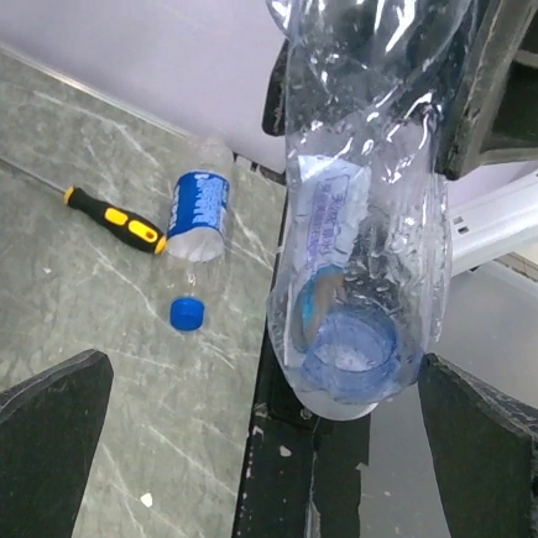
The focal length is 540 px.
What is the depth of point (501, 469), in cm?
9.3
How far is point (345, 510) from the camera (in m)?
0.478
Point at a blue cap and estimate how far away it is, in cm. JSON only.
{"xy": [188, 308], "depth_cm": 47.9}
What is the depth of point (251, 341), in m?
0.535
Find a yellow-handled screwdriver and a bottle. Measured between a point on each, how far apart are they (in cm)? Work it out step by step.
Yellow-handled screwdriver: at (130, 228), depth ≈ 50.9 cm
Bottle: at (196, 235), depth ≈ 51.5 cm
Gap across the image ≈ 6.2 cm
Depth gap = 51.5 - 50.9 = 0.6 cm
Distance = √(gap across the image² + depth gap²) = √(6.2² + 0.6²) = 6.2 cm
